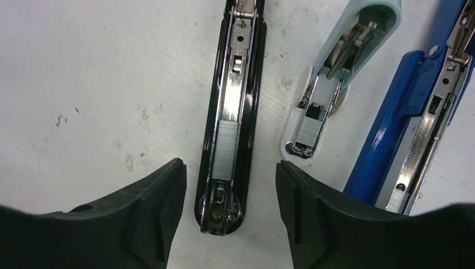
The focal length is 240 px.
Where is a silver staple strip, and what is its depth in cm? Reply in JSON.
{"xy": [226, 139], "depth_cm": 15.0}
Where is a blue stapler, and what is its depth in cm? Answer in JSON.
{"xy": [432, 75], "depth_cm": 14.2}
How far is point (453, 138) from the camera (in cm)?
17.0
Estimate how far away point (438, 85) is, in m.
0.143
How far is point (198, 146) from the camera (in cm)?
17.7
